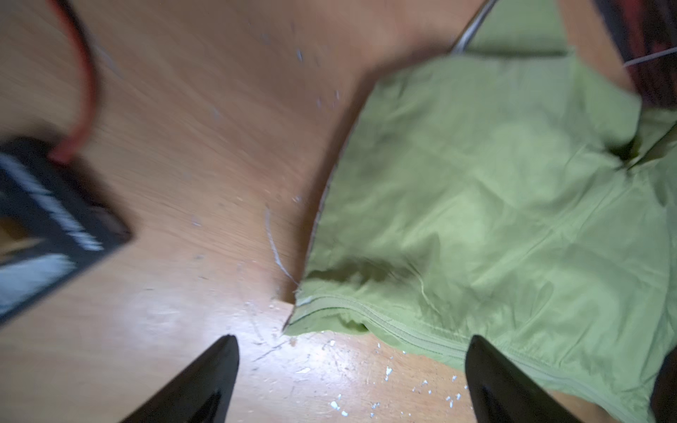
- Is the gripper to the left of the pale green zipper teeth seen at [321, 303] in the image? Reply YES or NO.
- NO
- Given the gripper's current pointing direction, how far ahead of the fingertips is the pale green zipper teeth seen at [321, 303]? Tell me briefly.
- That'd be 7 cm.
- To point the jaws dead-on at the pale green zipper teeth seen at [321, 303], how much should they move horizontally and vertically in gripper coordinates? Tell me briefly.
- You'd move 2 cm to the left and 5 cm down.
